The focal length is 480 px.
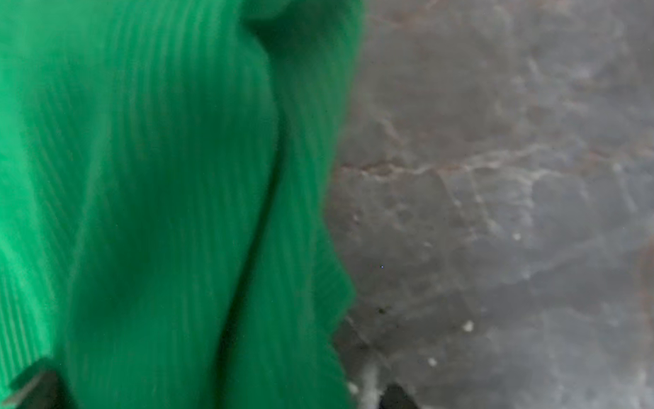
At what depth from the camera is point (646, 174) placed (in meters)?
0.10

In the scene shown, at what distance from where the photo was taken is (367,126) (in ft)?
0.33

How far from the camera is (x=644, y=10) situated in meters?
0.09

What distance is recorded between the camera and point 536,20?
0.298ft

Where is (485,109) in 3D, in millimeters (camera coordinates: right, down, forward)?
(28, -17, 96)

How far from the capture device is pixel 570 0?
8.9 cm

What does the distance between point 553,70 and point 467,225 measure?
30mm

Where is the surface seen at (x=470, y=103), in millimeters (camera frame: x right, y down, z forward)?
(26, -18, 96)

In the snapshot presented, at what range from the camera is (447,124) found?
0.319ft

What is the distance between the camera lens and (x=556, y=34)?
3.58 inches

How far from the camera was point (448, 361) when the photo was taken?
10.9cm

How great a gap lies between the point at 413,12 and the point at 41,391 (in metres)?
0.10

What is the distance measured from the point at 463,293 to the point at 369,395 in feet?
0.10

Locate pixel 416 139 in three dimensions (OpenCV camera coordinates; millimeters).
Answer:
(17, -12, 99)

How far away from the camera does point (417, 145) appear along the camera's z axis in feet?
0.33

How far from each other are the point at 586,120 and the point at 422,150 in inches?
1.06
